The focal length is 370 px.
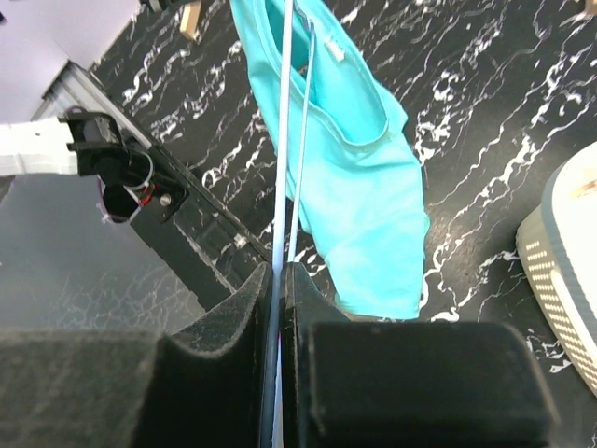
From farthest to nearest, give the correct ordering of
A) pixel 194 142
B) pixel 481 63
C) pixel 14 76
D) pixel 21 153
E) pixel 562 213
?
pixel 14 76
pixel 194 142
pixel 481 63
pixel 21 153
pixel 562 213

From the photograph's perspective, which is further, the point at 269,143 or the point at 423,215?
the point at 269,143

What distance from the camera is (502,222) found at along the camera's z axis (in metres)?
0.44

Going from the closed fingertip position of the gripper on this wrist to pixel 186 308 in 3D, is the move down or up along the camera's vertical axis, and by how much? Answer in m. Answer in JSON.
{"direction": "down", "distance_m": 0.106}

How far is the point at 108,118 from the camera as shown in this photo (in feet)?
1.70

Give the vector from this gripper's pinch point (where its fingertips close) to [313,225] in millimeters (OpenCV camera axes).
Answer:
(27, -19, 320)

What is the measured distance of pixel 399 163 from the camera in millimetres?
442

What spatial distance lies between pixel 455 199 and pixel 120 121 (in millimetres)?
579

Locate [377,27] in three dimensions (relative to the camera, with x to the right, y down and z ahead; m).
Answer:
(0.114, -0.293, 0.533)

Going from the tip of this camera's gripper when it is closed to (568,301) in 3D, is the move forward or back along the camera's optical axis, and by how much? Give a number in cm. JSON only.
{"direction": "forward", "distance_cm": 13.1}

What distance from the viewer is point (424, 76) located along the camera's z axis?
0.50 metres

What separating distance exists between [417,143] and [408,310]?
218mm

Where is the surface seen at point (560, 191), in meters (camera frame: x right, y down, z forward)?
(0.181, -0.025, 0.252)

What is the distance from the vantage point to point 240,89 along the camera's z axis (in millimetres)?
591

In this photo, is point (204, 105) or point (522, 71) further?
point (204, 105)

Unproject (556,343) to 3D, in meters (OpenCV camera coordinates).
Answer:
(0.282, 0.127, 0.397)

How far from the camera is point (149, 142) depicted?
2.067 ft

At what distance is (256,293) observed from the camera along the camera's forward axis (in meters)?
0.10

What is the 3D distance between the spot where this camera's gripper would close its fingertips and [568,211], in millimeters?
219

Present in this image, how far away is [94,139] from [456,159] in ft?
1.56

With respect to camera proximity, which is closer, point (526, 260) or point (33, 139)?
point (526, 260)

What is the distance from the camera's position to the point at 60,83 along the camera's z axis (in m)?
0.73

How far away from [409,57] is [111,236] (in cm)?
55.2

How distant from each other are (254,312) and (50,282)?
0.72 metres

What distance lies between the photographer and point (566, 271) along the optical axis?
0.836 feet

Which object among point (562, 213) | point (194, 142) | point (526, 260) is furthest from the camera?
point (194, 142)

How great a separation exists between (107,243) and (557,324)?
2.128 ft
